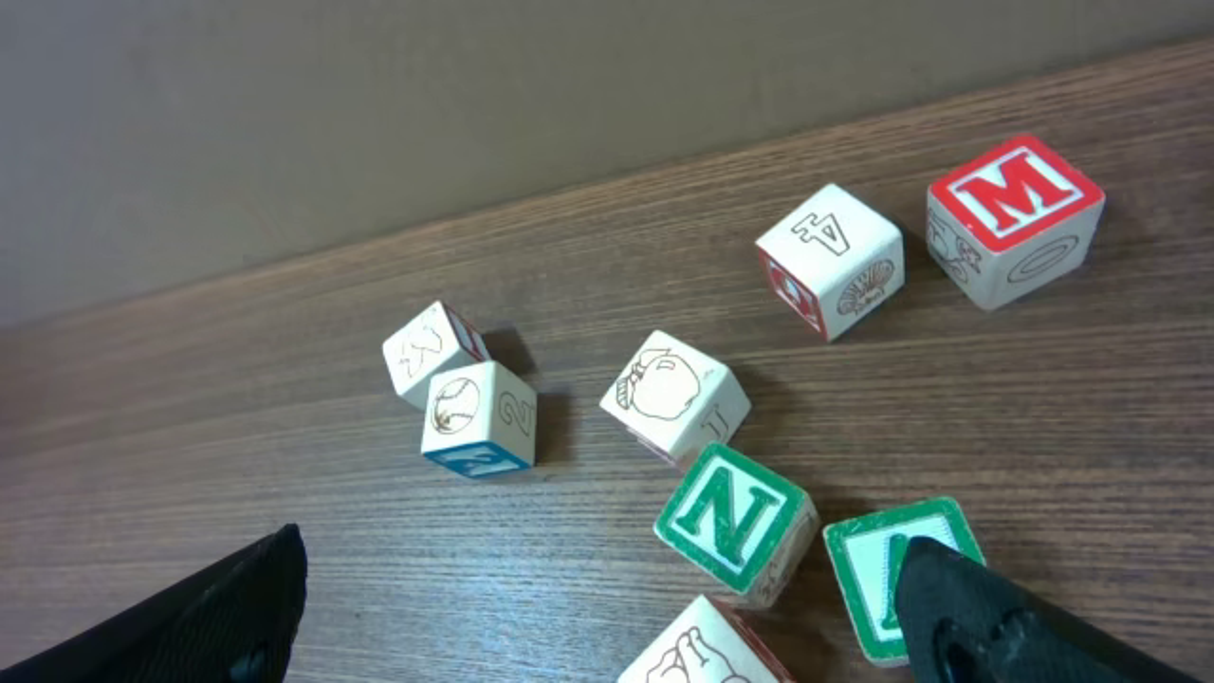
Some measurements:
1. How wide should I open the fingers to get around the cat cube located at x=478, y=433? Tell me briefly.
3.9 cm
2. Depth estimate for the cat cube located at x=478, y=433, please. Tell me briefly.
About 20.2 cm.
